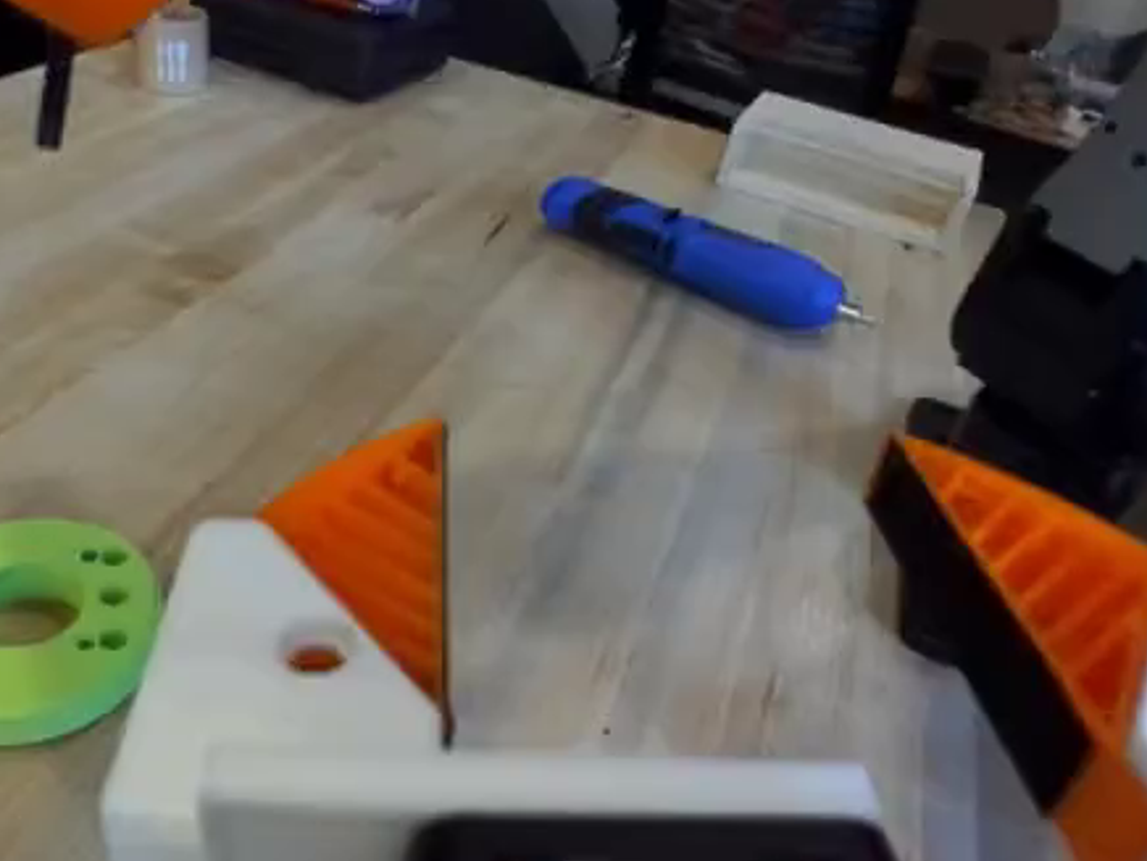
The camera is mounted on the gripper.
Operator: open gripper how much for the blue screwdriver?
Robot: roughly 1.6 inches
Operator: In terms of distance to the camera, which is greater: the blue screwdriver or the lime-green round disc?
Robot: the blue screwdriver
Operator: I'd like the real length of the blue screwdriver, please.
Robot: roughly 8.8 inches
